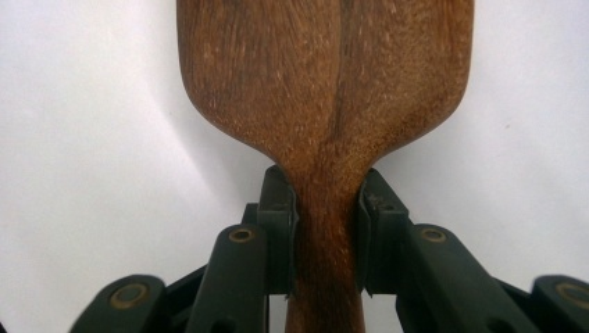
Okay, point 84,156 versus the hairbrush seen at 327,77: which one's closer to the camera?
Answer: That's the hairbrush seen at 327,77.
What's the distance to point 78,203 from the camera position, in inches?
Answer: I'd say 4.5 inches.
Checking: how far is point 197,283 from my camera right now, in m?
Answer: It's about 0.065 meters away.
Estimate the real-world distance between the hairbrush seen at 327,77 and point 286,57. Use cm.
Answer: Straight line: 1.2 centimeters.
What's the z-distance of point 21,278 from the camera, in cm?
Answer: Roughly 11.4 centimeters from the viewpoint.
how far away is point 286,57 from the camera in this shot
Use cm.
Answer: 7.8 centimeters, roughly.
